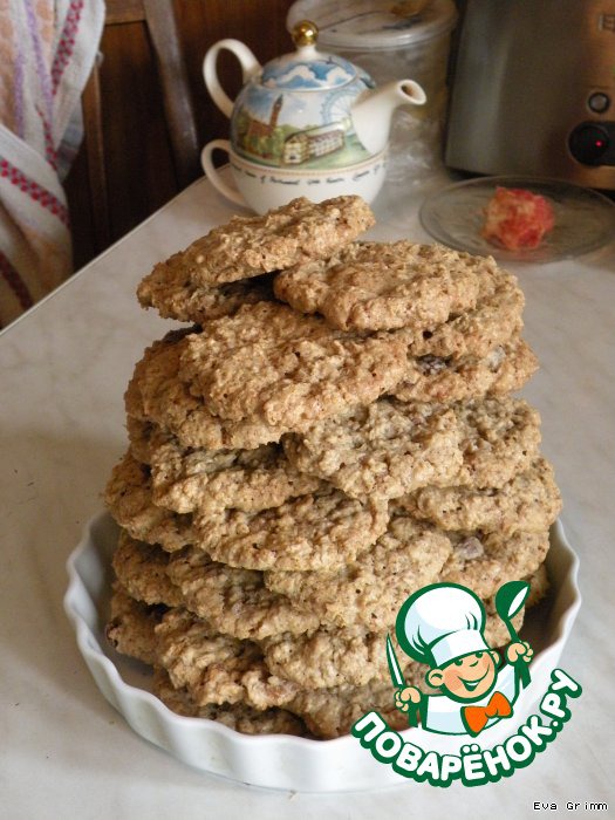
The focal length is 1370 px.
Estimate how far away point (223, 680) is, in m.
0.616
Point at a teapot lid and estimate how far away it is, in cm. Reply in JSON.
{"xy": [308, 66], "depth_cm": 110.2}
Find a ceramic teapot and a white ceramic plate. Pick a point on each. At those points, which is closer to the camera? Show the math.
Ceramic teapot: at (302, 124), depth ≈ 108.9 cm
White ceramic plate: at (279, 749), depth ≈ 60.3 cm
Compare the depths: 60.3 < 108.9
Closer to the camera: white ceramic plate
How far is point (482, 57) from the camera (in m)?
1.189
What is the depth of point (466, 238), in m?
1.134
